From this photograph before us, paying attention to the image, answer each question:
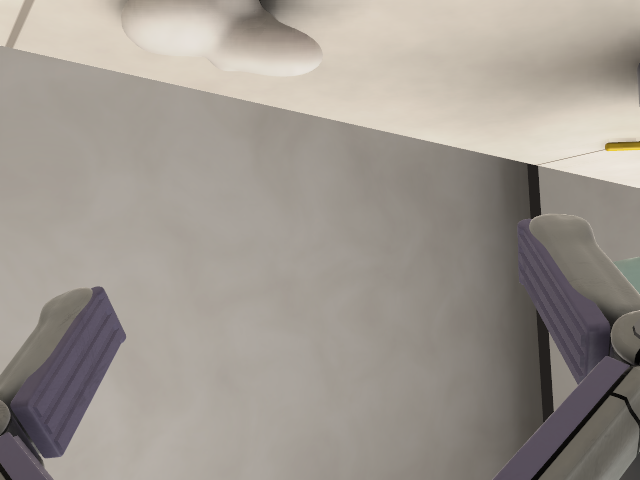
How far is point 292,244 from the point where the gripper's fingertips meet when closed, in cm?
222.3

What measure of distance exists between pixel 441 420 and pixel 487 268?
2.822 ft

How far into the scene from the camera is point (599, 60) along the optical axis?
41.1 cm

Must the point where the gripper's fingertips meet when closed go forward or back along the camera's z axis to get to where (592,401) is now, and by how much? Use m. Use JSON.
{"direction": "back", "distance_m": 0.053}

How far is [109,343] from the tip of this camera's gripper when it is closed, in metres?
0.047

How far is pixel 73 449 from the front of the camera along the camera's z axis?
1.776 metres

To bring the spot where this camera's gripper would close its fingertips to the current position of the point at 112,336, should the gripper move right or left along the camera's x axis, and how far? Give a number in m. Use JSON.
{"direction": "left", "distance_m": 0.045}

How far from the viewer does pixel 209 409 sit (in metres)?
2.058

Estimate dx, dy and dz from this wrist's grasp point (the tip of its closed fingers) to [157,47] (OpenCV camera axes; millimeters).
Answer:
(-84, -111, 173)

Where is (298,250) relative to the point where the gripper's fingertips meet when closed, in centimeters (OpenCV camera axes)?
(-8.7, 3.5, 223.5)

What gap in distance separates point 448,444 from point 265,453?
3.445ft

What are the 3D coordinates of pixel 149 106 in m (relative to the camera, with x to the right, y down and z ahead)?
(-0.612, -0.479, 2.038)

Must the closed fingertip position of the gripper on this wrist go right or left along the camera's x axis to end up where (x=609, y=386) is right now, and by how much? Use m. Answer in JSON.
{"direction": "right", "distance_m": 0.042}

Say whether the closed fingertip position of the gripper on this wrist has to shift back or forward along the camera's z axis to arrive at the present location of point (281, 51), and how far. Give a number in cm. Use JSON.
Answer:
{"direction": "forward", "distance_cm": 16.7}

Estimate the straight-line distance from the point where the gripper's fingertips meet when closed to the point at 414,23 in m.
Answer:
0.270

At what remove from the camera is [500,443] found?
3.020m

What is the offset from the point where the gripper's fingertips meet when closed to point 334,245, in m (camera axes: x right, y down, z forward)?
(0.066, 0.015, 2.352)

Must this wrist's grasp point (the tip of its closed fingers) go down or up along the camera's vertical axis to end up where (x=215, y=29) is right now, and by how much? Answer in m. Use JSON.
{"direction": "up", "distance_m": 0.119}

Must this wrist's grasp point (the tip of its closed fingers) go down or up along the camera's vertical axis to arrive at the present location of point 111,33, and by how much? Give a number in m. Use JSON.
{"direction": "up", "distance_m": 0.138}

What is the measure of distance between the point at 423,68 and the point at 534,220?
328mm
